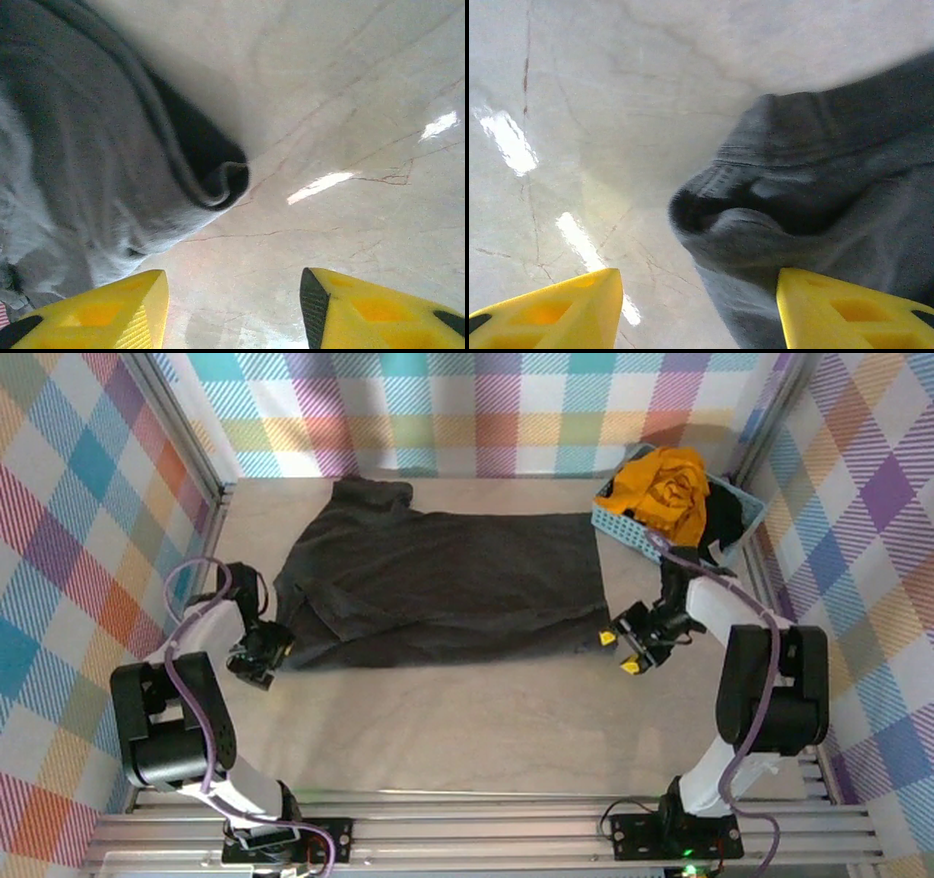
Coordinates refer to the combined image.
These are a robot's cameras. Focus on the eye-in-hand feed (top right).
**Question:** How far must the jaws travel forward to reach the level of the cloth @ x=817, y=203, in cm? Use a full sentence.
**Answer:** Depth-wise, along the approach, the cloth @ x=817, y=203 lies in front of the fingers by 1.8 cm.

**Question:** If I want the fingers aimed exactly at the cloth @ x=817, y=203, how do I shift them without going forward, in cm? Use a full sentence.
**Answer:** To line the gripper up with the cloth @ x=817, y=203, it should move 4.2 cm right and 1.9 cm up.

